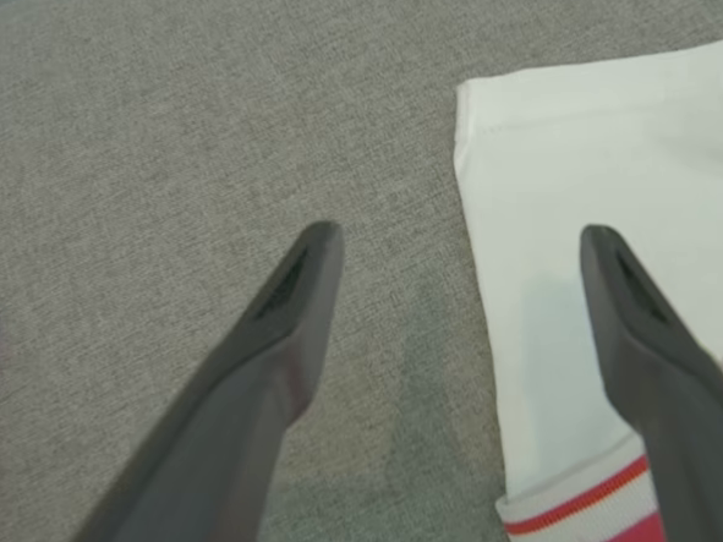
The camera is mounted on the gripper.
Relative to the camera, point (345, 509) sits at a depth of 17 centimetres.
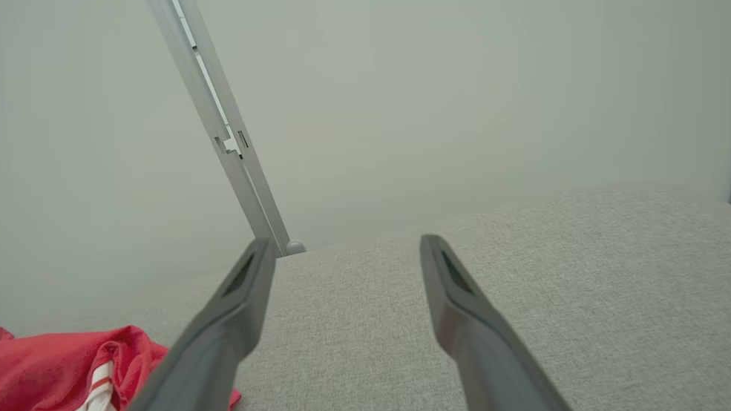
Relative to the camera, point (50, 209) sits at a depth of 77 centimetres.
